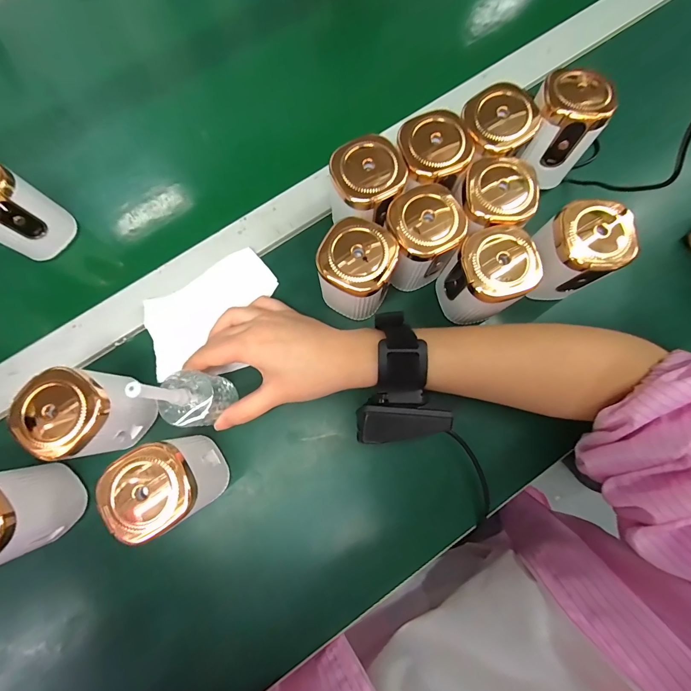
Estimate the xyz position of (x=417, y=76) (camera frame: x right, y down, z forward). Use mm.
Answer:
(173, -642, 808)

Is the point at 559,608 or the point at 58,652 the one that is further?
the point at 58,652

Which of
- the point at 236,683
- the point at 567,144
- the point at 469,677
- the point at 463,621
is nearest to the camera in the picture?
the point at 469,677

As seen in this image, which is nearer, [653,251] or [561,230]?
[561,230]

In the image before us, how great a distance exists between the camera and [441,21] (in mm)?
712

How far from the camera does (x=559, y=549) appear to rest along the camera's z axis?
0.827ft

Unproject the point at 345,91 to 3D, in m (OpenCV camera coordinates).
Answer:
(-0.001, -0.672, 0.895)

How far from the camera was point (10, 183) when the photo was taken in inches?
10.40

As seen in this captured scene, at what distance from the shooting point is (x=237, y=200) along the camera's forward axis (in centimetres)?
102.2

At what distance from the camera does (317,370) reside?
0.244m

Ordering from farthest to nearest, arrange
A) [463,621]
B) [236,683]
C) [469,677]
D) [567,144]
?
1. [236,683]
2. [567,144]
3. [463,621]
4. [469,677]

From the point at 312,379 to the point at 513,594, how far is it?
0.661 feet

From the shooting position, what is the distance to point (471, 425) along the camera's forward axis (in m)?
0.318

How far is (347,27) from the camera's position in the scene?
79.4cm

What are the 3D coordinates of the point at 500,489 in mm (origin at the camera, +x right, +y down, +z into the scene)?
(141, 130, 308)

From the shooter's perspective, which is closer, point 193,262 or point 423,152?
point 423,152

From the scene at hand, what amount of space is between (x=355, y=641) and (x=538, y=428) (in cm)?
22.1

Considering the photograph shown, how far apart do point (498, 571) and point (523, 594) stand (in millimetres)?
36

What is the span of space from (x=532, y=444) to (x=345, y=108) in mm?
976

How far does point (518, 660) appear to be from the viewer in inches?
7.54

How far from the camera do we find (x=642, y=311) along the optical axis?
332 millimetres

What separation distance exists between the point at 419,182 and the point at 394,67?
78.2 centimetres

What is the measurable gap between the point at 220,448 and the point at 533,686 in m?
0.247
